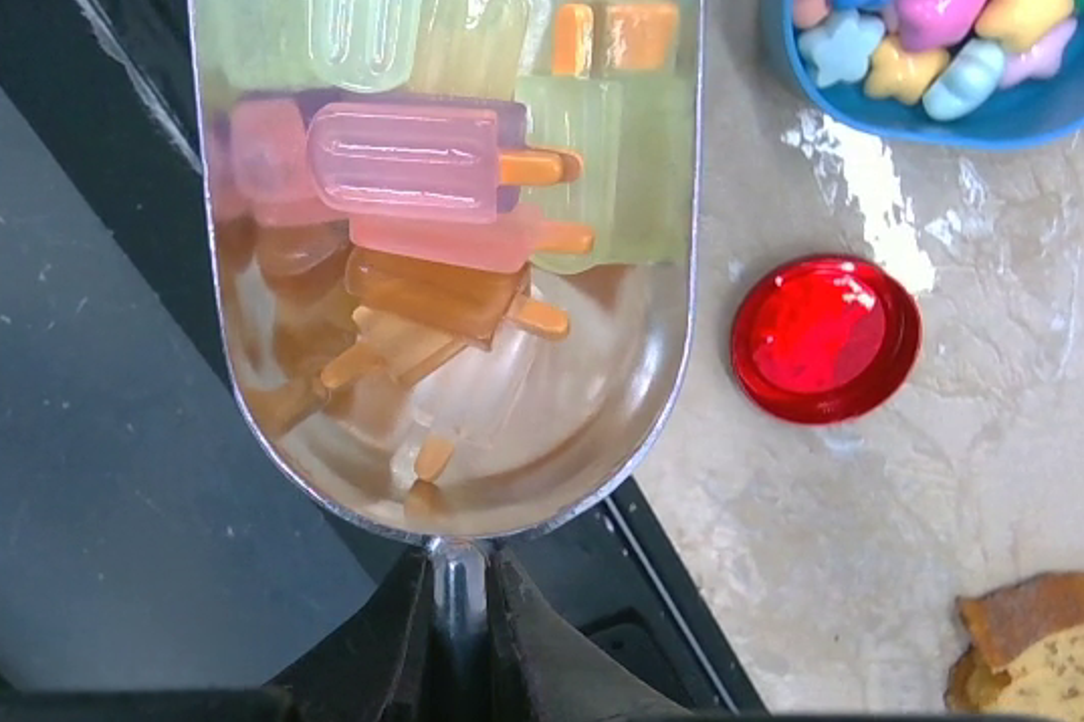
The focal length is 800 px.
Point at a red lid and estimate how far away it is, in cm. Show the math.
Pixel: (828, 327)
Edge pixels: (731, 340), (919, 340)
Size in pixels = 919 - 731 = 188 px
True size: about 6.5 cm
Distance from the camera = focal length * true size / size in pixels = 800 * 6.5 / 188 = 27.7 cm
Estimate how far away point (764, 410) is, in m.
0.30
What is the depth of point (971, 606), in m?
0.34
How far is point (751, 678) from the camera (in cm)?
38.0
